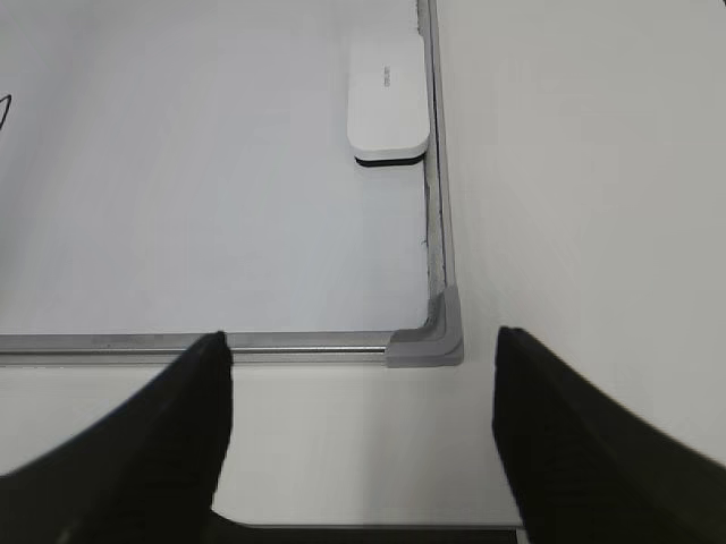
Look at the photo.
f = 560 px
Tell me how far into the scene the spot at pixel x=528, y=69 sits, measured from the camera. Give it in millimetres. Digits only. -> 493
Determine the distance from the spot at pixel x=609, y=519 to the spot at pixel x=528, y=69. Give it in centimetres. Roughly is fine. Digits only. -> 48
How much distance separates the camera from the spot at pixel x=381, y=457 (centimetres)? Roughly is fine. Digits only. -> 33
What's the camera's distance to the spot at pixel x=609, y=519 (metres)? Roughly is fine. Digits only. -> 0.07
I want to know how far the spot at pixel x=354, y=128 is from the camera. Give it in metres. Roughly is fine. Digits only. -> 0.45
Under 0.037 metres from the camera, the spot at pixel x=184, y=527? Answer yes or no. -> no
